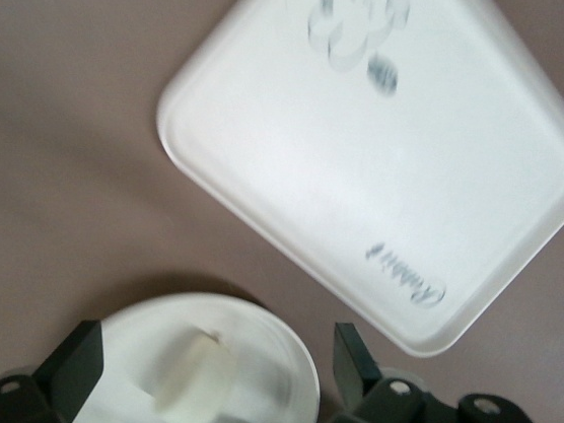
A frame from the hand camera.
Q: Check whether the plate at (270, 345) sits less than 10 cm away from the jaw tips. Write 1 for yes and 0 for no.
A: 0
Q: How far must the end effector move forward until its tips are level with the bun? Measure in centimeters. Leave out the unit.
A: 11.5
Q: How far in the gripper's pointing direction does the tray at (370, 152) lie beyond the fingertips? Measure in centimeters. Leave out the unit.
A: 11.8
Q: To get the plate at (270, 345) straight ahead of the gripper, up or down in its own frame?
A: down
